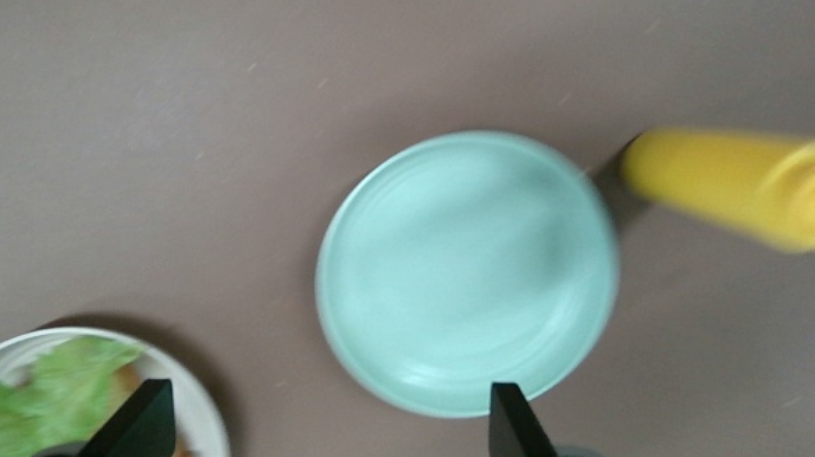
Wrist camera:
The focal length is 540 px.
After mirroring the image top-to-bottom, which would appear higher, the yellow squeeze bottle at (748, 182) or the lettuce? The lettuce.
With a barrier placed midway between the lettuce and the yellow squeeze bottle at (748, 182), which side of it in the image, right or left, would the arm reach to grab the yellow squeeze bottle at (748, 182)? Right.
If the yellow squeeze bottle at (748, 182) had been mistakenly moved to exactly where the lettuce is, which way would it need to go back in the image, right or left? Right.
Which side of the photo, top or bottom, should a crop start from so that the yellow squeeze bottle at (748, 182) disappears before the lettuce? Top.
